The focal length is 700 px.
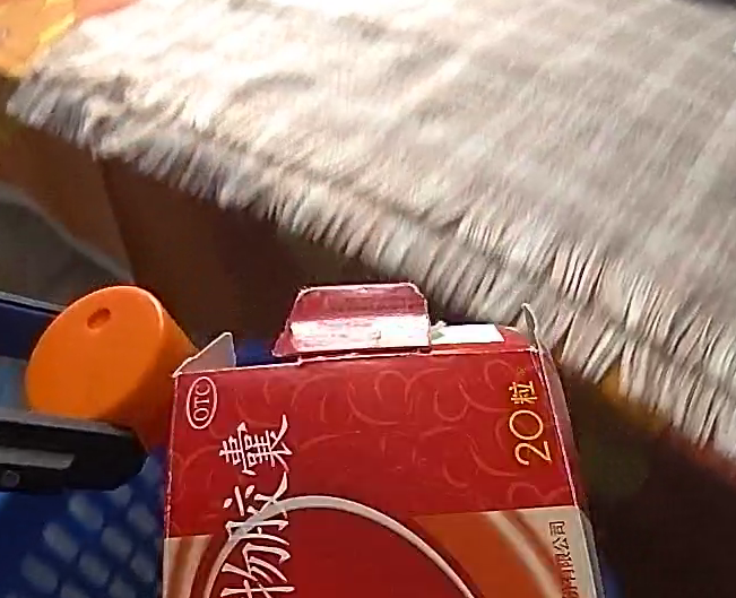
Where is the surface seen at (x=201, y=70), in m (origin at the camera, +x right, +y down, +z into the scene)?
(-0.080, -0.115, 0.323)

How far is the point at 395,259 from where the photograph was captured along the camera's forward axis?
22.9 centimetres

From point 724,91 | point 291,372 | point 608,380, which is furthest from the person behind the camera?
point 724,91

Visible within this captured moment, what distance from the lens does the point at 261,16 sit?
353 millimetres

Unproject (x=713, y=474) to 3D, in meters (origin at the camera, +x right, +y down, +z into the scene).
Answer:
(0.099, 0.046, 0.177)

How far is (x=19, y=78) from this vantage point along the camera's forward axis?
0.376m

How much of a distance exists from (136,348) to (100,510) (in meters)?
0.154

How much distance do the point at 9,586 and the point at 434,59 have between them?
0.956 feet

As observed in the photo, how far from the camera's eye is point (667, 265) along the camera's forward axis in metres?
0.219

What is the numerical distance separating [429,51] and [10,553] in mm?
283

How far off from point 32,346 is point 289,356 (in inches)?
3.72

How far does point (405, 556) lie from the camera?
0.363 feet

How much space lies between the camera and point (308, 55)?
12.55 inches

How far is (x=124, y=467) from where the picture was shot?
16.0 centimetres

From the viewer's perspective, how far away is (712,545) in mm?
191

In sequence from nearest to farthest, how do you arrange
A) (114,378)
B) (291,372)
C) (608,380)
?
(291,372), (114,378), (608,380)

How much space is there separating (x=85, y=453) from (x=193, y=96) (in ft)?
0.669

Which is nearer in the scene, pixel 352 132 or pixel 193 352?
pixel 193 352

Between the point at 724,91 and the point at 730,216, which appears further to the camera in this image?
the point at 724,91

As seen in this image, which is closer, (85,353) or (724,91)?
(85,353)

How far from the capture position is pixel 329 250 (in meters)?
0.240

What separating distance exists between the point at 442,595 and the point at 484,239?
144 mm

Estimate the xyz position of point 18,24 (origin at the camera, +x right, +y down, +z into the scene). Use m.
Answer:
(-0.254, -0.219, 0.446)
